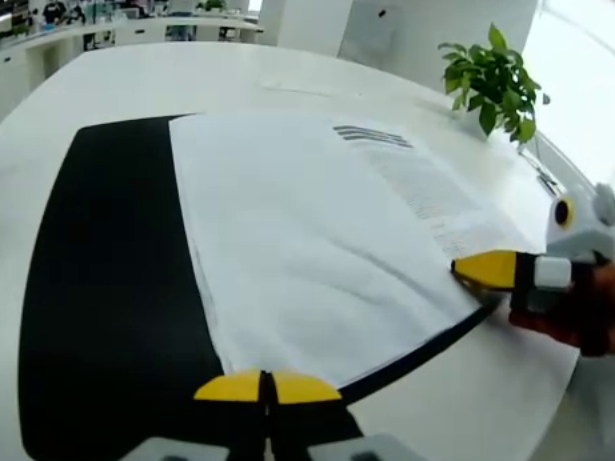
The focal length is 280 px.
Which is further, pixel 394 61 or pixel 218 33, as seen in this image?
pixel 218 33

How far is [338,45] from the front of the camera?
104.19 inches

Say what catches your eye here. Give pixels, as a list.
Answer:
- potted plant (495, 84)

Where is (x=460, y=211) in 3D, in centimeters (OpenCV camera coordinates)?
(17.1, -2.2, 27.8)

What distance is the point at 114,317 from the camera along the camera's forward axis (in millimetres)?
113

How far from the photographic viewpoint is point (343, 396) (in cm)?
12.3

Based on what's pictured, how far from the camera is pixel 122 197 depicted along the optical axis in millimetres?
172

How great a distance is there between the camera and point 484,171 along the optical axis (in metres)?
0.476

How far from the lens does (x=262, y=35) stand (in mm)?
2459

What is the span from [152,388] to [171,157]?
192mm

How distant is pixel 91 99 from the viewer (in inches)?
11.37

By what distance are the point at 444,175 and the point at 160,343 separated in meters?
0.364

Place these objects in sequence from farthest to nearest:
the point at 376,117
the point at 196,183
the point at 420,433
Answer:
the point at 376,117, the point at 196,183, the point at 420,433

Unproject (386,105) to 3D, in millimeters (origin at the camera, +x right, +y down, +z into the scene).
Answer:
(182, -274, 565)

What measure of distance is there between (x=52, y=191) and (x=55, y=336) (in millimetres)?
134

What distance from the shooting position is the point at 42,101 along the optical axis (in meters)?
0.267

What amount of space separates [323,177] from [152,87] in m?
0.322

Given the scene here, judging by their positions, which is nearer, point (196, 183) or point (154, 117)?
point (196, 183)
